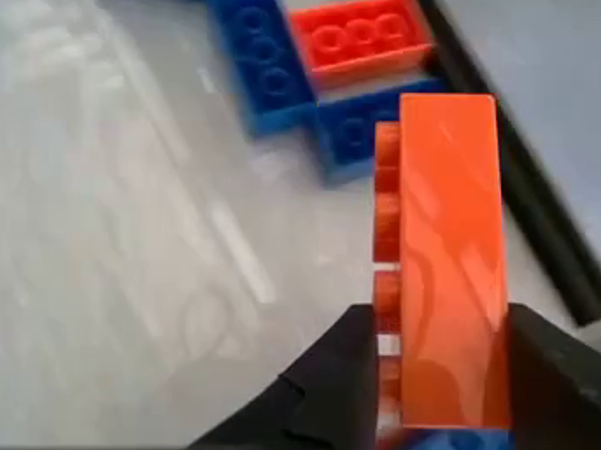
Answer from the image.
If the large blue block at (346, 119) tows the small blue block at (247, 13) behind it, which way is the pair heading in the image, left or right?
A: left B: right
B
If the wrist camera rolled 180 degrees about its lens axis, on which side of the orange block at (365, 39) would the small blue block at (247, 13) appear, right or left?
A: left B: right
B
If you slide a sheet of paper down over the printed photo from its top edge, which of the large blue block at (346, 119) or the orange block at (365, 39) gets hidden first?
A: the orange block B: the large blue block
A
